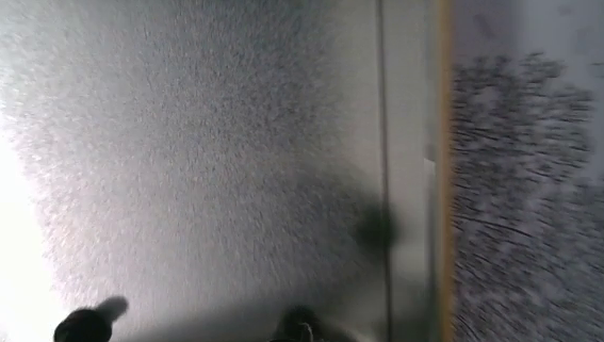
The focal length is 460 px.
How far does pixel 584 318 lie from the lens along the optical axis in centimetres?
16.4

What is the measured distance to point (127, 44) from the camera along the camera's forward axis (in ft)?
0.45

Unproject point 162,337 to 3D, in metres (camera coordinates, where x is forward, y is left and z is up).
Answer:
(0.149, 0.047, -0.056)

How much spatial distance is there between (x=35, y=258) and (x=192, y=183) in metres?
0.06

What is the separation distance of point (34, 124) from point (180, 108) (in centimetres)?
4.5

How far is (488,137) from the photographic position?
0.15m

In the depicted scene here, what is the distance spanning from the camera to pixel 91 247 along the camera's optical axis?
14.4 centimetres

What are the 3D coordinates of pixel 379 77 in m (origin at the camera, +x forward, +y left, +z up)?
(0.145, -0.024, 0.029)

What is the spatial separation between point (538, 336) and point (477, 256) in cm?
3.9

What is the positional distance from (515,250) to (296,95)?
0.09 m

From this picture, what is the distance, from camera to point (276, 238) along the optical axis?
14.8 cm

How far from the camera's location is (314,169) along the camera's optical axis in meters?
0.15

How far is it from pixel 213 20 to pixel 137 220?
6.6cm

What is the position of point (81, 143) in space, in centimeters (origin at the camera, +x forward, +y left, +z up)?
(14.0, 6.9, 0.9)

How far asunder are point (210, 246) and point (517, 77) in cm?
11.3

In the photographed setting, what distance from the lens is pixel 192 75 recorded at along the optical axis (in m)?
0.14

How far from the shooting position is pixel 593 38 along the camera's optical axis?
154mm

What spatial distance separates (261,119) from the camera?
0.14 m
